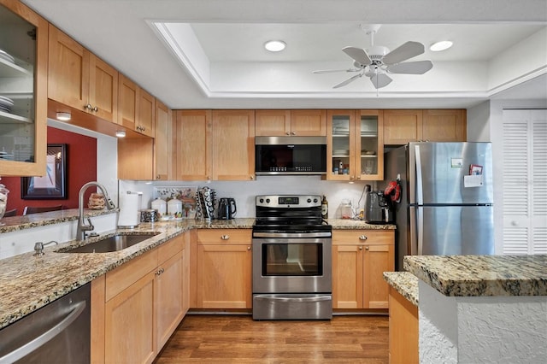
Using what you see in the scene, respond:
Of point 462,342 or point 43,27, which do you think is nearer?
point 462,342

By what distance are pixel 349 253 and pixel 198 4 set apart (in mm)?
2454

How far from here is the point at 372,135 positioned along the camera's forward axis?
320 centimetres

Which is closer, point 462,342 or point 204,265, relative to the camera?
point 462,342

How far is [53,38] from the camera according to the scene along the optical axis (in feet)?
4.94

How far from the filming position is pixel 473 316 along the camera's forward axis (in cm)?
55

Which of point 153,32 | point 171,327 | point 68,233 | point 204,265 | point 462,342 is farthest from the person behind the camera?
point 204,265

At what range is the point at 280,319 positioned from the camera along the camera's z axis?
278 centimetres

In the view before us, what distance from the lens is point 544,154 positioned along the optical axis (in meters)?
2.80

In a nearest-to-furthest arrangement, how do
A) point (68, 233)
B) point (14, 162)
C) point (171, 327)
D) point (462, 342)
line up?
point (462, 342) < point (14, 162) < point (68, 233) < point (171, 327)

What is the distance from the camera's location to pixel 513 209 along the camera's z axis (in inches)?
111

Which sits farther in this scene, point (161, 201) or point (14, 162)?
point (161, 201)

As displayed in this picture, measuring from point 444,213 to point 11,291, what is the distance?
295cm

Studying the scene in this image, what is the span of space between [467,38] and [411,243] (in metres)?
1.75

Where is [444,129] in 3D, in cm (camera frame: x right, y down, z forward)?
(187, -57, 315)

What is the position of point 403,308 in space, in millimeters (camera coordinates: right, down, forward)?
(498, 485, 1102)

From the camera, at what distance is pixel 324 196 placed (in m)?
3.45

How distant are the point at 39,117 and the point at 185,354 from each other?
75.6 inches

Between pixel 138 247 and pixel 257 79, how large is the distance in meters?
1.79

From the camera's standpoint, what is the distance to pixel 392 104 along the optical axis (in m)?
2.98

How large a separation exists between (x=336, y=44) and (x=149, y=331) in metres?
2.57

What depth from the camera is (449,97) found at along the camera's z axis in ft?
8.99

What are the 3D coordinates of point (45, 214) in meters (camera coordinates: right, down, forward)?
(-1.59, 0.23, 2.01)
